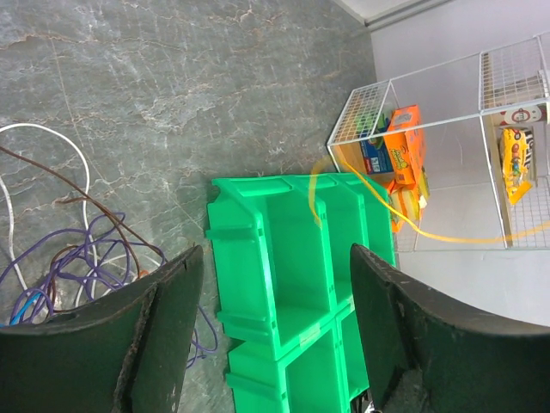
Say the depth of the spot at pixel <137, 390>. Answer in a sentence.
The spot at pixel <137, 390> lies at roughly 8.0 cm from the camera.
Say the depth of the spot at pixel <320, 45>. Answer in a sentence.
The spot at pixel <320, 45> lies at roughly 60.8 cm from the camera.
Say the depth of the spot at pixel <413, 287>. Answer in a sentence.
The spot at pixel <413, 287> lies at roughly 9.5 cm from the camera.
